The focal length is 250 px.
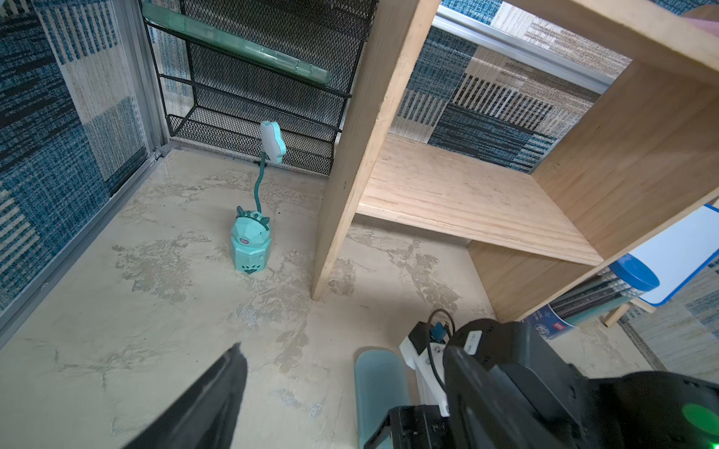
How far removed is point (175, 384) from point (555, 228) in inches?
21.98

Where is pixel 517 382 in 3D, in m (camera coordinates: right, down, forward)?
(0.105, 0.095, 0.155)

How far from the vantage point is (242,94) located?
553mm

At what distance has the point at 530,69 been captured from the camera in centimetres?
53.5

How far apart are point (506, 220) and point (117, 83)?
0.70 metres

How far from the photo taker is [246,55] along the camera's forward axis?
1.244ft

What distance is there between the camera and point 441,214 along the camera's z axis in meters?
0.31

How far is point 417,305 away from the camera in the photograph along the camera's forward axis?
1.564 feet

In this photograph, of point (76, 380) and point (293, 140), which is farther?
point (293, 140)

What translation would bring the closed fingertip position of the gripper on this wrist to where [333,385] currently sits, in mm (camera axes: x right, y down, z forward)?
(-19, 167, 252)

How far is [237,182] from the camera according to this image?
1.853ft

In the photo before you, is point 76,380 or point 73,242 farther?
point 73,242

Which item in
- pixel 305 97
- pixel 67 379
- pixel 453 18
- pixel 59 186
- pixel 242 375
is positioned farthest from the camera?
pixel 305 97

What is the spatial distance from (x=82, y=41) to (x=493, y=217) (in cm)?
65.5

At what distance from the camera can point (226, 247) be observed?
1.455ft

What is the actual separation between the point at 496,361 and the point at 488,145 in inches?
24.74

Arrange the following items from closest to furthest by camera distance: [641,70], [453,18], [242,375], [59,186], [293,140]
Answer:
[242,375]
[641,70]
[59,186]
[453,18]
[293,140]

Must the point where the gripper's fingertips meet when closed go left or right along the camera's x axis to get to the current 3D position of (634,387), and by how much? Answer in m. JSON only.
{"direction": "right", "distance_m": 0.183}

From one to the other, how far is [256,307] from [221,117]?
0.42 meters

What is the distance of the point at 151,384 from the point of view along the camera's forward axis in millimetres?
294

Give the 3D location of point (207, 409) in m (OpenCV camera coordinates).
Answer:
(-0.038, 0.049, 0.069)

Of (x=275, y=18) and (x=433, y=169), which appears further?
(x=275, y=18)

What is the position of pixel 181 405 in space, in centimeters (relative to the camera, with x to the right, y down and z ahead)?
(-4.5, 4.7, 6.8)

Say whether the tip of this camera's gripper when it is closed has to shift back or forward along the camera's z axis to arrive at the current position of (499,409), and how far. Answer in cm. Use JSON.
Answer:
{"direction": "back", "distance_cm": 2.9}

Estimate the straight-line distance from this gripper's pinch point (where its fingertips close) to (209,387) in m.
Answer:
0.05

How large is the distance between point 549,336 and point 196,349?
61.6 cm

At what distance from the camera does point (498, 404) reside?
67mm
